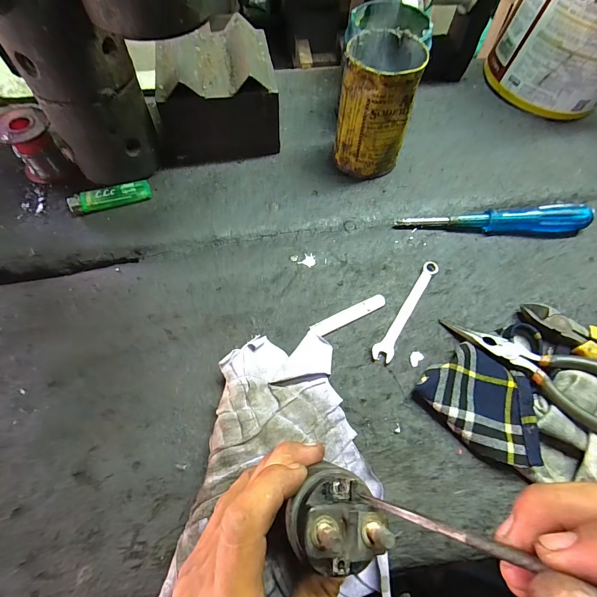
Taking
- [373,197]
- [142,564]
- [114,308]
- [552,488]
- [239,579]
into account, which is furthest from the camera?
[373,197]

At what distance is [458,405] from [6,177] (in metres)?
0.505

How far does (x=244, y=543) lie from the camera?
15.2 cm

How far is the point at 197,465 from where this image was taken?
0.830 ft

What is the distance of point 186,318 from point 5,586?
209 millimetres

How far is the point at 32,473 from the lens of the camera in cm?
25.0

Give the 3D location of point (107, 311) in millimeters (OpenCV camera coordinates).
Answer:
(-174, 12, 306)

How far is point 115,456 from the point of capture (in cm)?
25.5

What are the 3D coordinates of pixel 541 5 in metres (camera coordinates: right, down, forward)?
(0.279, -0.336, 0.385)

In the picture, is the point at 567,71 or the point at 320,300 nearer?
the point at 320,300

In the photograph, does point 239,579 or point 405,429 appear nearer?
point 239,579

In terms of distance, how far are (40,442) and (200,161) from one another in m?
0.314

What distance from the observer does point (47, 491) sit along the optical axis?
244 mm

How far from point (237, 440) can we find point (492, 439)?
185 millimetres

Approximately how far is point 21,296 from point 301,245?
26.5 cm

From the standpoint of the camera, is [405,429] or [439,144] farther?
[439,144]

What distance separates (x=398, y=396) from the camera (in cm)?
27.5

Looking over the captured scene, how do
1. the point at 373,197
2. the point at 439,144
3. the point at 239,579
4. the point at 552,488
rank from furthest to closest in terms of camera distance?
1. the point at 439,144
2. the point at 373,197
3. the point at 239,579
4. the point at 552,488

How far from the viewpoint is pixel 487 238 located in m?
0.354

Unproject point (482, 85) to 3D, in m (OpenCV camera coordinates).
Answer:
(0.261, -0.302, 0.477)

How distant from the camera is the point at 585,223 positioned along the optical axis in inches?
13.49

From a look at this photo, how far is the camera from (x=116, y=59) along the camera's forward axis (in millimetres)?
283

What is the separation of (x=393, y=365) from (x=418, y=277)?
0.092 metres
